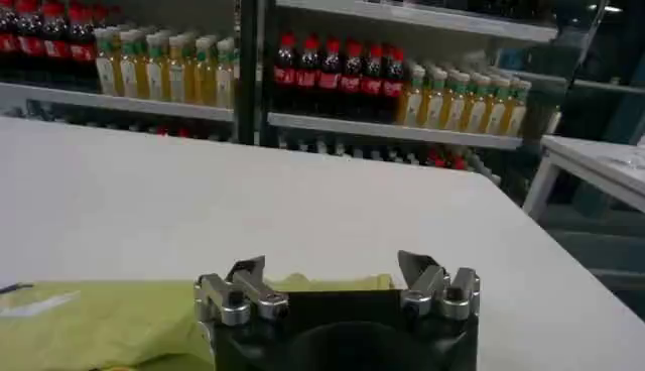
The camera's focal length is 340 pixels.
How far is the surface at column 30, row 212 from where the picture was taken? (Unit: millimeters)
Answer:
359 millimeters
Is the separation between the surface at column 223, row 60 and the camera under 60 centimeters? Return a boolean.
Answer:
False
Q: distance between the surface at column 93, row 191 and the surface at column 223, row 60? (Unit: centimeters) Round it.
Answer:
77 centimeters
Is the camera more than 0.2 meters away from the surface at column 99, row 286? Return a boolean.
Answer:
True
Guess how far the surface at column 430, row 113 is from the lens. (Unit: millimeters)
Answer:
1140 millimeters
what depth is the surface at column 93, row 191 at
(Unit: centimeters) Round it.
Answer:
41 centimeters
